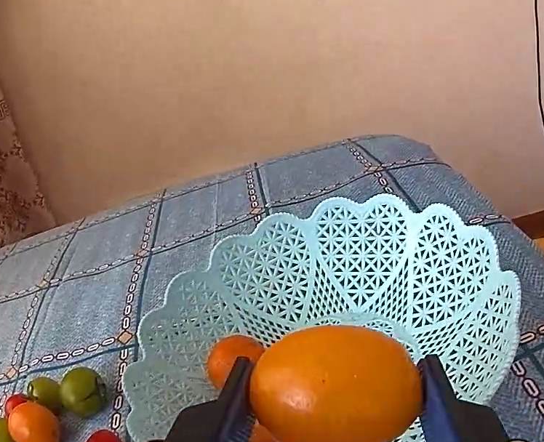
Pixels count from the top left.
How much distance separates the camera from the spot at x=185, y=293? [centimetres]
29.4 cm
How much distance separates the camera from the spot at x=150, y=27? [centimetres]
104.7 cm
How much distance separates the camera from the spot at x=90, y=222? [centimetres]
57.1 cm
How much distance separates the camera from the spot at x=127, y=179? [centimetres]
123.1 cm
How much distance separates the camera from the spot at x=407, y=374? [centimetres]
10.0 cm
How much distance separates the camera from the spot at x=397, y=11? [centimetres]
106.4 cm
